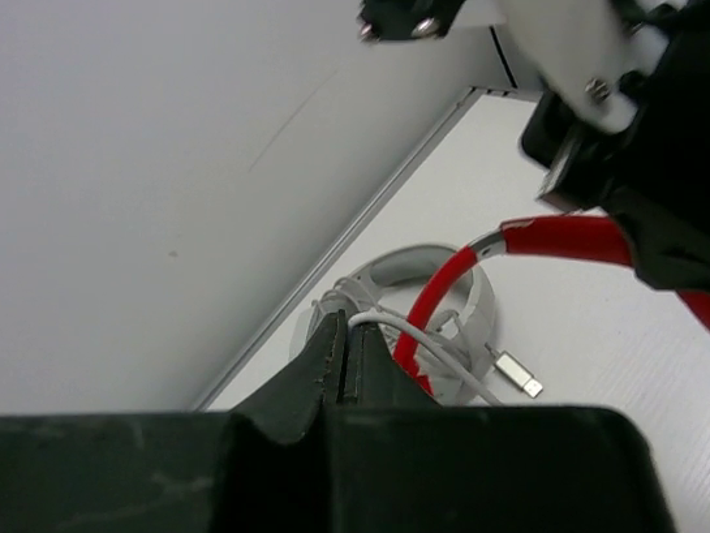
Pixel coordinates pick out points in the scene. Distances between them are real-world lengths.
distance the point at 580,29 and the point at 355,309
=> around 40.3cm
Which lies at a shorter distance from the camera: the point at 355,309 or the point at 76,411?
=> the point at 355,309
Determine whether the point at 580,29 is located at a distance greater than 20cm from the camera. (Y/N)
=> N
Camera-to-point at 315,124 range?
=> around 66.2cm
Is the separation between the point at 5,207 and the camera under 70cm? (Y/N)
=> Y
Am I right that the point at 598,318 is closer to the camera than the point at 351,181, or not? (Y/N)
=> Y
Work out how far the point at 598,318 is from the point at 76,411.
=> around 56.9cm
